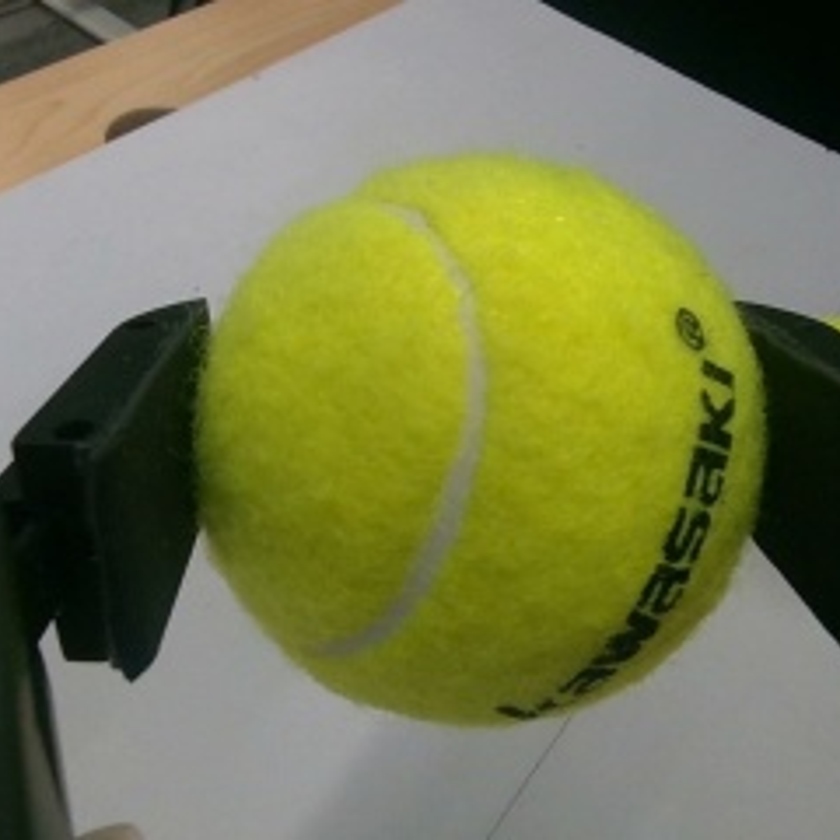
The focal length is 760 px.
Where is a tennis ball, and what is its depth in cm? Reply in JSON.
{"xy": [481, 425], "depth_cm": 5.8}
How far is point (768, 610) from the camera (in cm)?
24.9
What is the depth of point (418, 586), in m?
0.06
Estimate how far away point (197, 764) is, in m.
0.20
